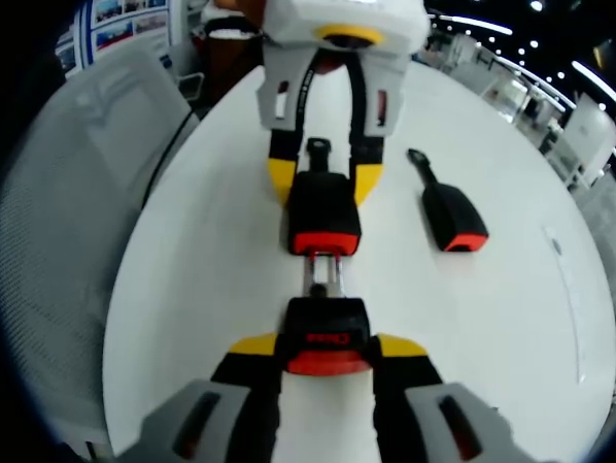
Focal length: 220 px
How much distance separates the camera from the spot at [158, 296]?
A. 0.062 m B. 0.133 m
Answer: B
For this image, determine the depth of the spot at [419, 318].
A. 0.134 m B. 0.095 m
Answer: A
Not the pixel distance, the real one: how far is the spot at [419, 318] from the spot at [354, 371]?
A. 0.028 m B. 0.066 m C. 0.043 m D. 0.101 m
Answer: B
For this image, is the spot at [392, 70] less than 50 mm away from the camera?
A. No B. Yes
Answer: A
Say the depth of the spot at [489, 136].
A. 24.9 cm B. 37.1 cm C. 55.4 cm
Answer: B
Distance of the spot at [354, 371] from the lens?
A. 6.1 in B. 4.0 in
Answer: B
